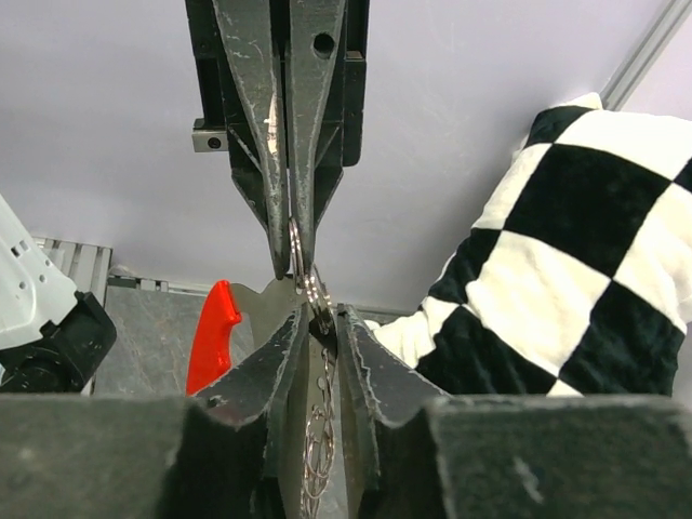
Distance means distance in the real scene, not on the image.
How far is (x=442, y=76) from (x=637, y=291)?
396 millimetres

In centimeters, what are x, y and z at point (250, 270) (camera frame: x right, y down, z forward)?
(-16.9, 2.0, 81.5)

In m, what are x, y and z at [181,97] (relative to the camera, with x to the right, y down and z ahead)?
(-0.218, -0.213, 0.607)

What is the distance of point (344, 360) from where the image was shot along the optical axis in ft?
0.343

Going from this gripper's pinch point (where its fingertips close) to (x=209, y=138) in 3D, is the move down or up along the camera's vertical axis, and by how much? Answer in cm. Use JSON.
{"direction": "up", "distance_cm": 7.3}

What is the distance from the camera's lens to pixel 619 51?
767mm

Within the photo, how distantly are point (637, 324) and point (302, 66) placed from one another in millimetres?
561

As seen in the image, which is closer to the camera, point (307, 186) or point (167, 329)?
point (307, 186)

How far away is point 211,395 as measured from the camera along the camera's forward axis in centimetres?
7.8

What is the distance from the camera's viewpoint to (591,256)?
58.3cm

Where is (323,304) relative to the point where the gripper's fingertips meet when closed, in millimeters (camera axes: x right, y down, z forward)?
(0, -3, 1)

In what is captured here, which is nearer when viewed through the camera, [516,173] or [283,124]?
[283,124]

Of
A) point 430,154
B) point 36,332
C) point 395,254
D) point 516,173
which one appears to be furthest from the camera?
point 395,254

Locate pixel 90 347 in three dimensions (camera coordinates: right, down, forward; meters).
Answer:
(-0.226, 0.078, 0.402)

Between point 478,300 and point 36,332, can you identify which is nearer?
point 36,332

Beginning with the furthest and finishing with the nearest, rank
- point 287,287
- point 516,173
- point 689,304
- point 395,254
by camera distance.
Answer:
point 395,254 > point 516,173 > point 689,304 > point 287,287

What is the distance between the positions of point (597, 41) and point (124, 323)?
82.0 cm

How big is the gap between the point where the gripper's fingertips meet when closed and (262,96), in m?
0.077

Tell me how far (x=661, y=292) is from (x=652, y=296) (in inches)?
0.50

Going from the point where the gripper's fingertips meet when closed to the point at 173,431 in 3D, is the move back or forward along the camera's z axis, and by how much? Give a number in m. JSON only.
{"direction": "back", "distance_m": 0.117}

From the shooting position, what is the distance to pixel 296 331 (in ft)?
0.387

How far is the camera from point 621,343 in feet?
1.855

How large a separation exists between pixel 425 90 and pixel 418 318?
342mm

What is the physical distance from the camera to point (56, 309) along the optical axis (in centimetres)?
38.1

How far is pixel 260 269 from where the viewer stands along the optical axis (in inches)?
32.29

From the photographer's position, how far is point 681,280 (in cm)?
57.8

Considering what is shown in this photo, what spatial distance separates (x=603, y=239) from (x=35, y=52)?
718 mm
